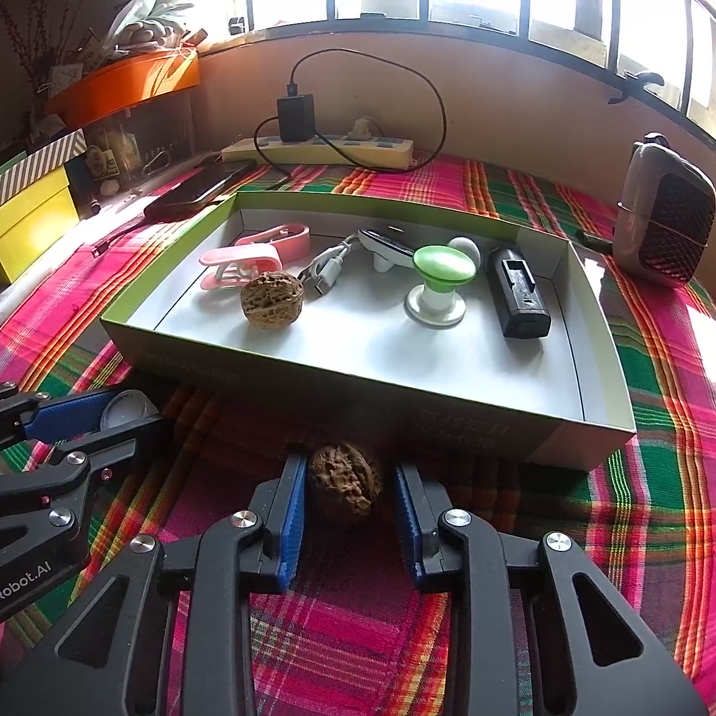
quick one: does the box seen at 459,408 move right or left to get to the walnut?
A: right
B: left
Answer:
B
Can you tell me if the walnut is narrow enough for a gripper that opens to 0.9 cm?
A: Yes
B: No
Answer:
B
